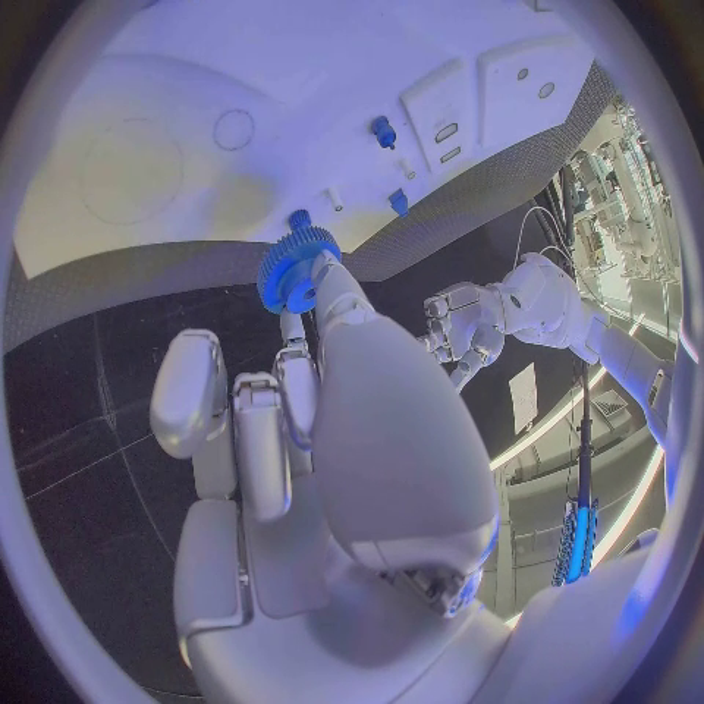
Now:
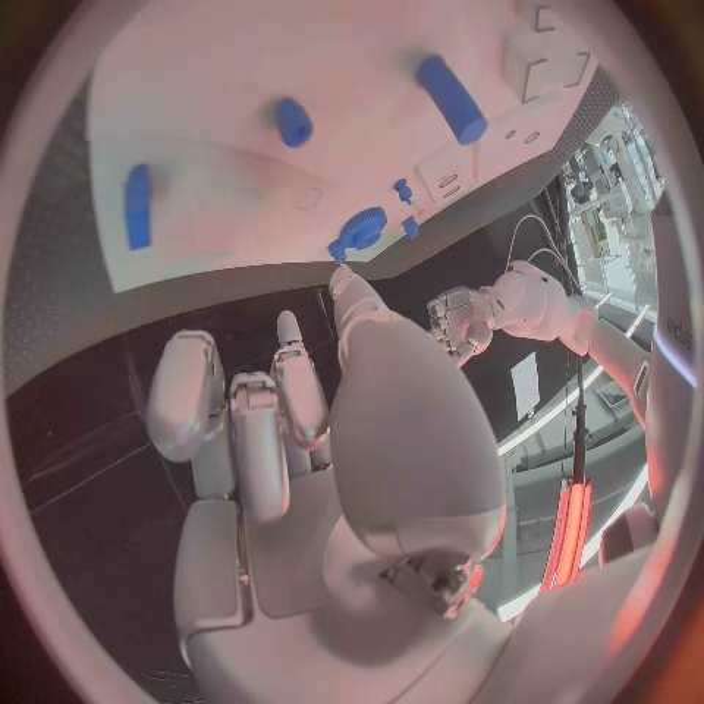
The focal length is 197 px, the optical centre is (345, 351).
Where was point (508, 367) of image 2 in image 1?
[507, 378]
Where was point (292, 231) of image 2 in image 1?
[226, 187]
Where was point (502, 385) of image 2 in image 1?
[500, 397]
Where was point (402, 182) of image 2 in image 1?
[382, 121]
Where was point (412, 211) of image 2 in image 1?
[401, 180]
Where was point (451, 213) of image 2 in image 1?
[449, 196]
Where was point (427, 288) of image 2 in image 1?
[421, 293]
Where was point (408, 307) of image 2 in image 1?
[400, 313]
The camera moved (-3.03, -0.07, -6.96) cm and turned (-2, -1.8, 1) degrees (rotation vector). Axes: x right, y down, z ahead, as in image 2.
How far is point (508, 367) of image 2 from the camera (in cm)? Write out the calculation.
Same point in image 1: (507, 378)
Lens distortion: too large to triangulate
Depth by eye ≈ 93.8 cm
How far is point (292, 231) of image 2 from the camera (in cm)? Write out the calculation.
Same point in image 1: (226, 187)
Lens distortion: too large to triangulate
Depth by eye ≈ 17.4 cm
